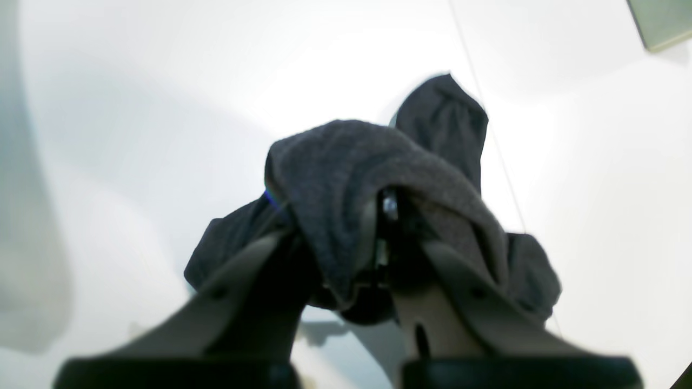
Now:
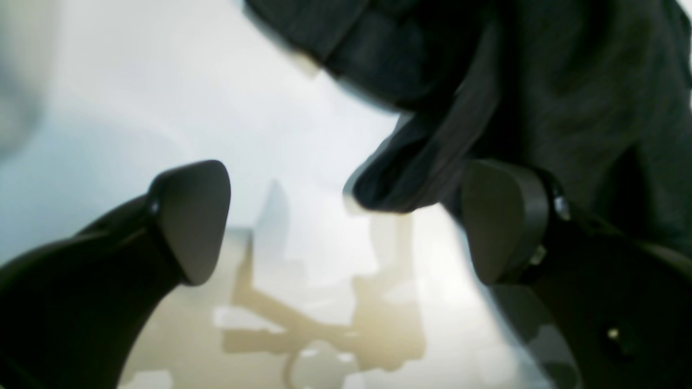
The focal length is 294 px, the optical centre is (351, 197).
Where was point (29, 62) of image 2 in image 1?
[89, 276]
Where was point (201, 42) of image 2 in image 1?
[179, 243]
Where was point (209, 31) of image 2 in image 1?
[183, 236]
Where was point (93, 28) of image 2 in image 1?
[120, 249]
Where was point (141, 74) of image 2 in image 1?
[150, 268]
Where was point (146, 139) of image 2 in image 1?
[158, 302]
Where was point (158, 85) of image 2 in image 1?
[159, 272]
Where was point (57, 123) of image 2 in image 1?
[109, 304]
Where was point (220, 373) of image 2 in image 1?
out of view
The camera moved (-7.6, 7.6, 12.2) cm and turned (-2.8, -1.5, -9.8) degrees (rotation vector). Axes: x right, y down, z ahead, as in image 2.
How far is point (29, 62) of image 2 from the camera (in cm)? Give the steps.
Match in image 1: (89, 276)
Lens distortion: too large to triangulate
Estimated depth ≈ 12.7 cm
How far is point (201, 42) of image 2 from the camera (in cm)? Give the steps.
Match in image 1: (179, 243)
Lens distortion: small
Without the rotation = (179, 243) rotated by (2.8, 1.5, 9.8) degrees = (186, 199)
Parallax in y = 199 - 42 = 157 px
Pixels from centre = 199 - 197 = 2 px
Depth = (focal length · move down - pixels from centre · move ahead) / parallax = (294 · 7.6 - 2 · 12.2) / 157 = (2234.4 - 24.4) / 157 = 2210 / 157 = 14.1 cm
